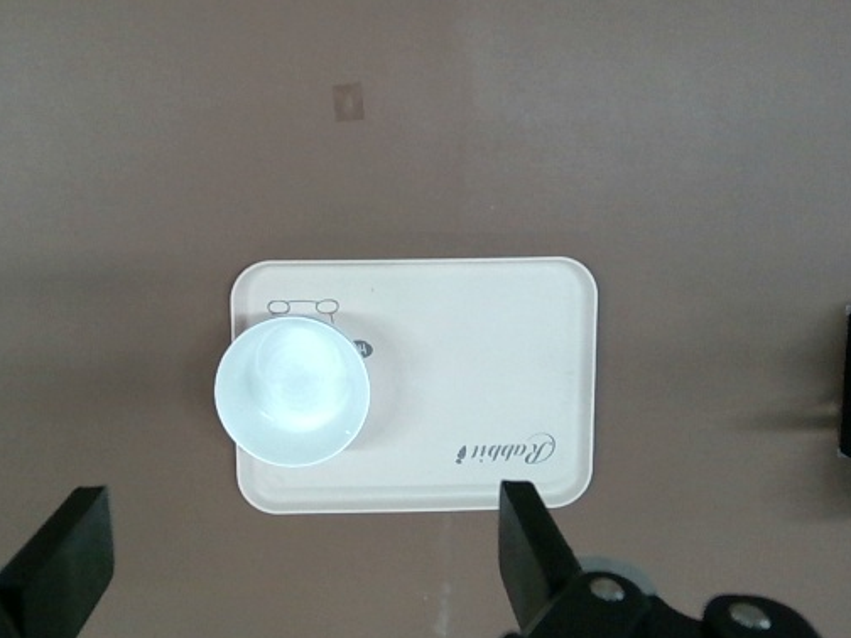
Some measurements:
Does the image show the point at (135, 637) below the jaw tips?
yes
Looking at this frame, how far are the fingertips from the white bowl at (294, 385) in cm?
38.5
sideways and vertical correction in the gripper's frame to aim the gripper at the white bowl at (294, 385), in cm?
3.6 to the left, 8.5 down
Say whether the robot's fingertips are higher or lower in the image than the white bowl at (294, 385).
lower
